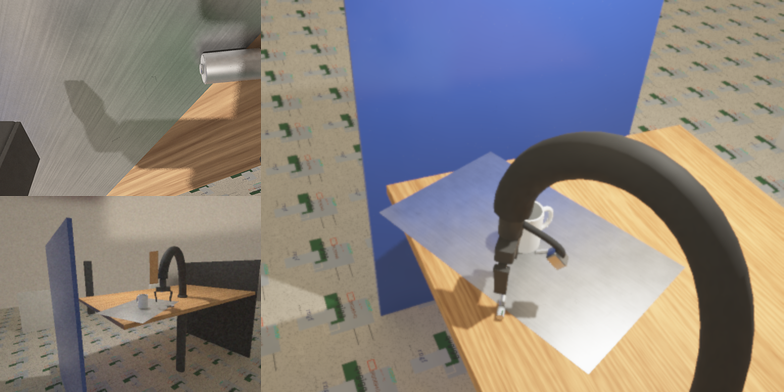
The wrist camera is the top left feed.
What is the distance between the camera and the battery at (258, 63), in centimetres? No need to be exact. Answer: roughly 11 centimetres
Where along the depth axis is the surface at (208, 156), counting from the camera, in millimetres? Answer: roughly 186 millimetres
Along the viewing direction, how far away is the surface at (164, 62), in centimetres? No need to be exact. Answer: roughly 13 centimetres
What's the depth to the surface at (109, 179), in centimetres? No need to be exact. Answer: roughly 21 centimetres
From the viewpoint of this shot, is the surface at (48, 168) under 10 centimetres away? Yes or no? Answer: no
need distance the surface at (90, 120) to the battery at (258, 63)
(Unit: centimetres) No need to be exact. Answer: roughly 10 centimetres
